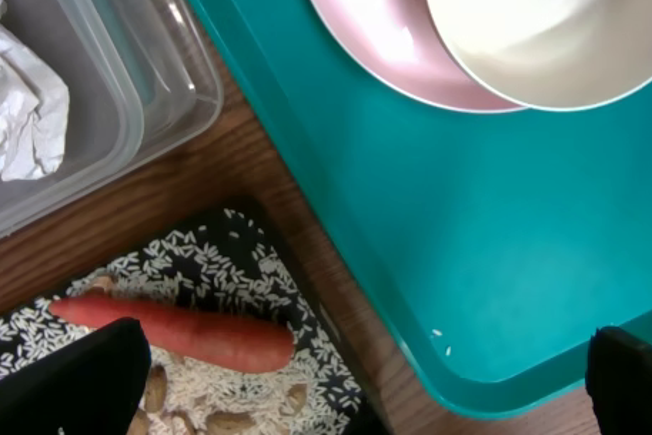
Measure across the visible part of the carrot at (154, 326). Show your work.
True span: about 13.1 cm
Opposite edges: (50, 306), (291, 354)
Span in pixels = sqrt((291 - 50)^2 + (354 - 306)^2) = 246 px
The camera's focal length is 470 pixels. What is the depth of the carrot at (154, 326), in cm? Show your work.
Distance from the camera = focal length * true span / span in pixels = 470 * 13.1 / 246 = 25.0 cm
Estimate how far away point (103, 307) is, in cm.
24.7
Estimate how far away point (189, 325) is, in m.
0.246
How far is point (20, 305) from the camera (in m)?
0.265
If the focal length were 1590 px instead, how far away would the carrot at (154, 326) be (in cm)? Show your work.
Distance from the camera = focal length * true span / span in pixels = 1590 * 13.1 / 246 = 84.7 cm
